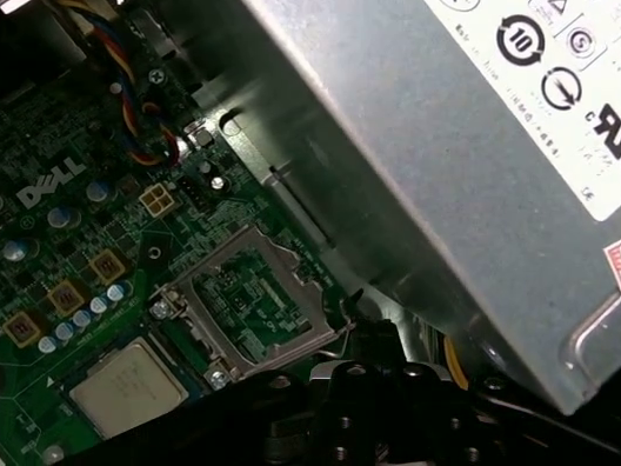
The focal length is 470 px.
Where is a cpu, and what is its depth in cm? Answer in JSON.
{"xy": [126, 384], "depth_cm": 17.5}
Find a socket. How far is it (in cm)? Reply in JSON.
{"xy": [254, 303], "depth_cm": 19.1}
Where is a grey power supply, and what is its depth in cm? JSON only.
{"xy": [451, 112], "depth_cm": 5.8}
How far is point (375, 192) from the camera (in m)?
0.07
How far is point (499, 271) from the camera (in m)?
0.06
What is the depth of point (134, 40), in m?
0.18
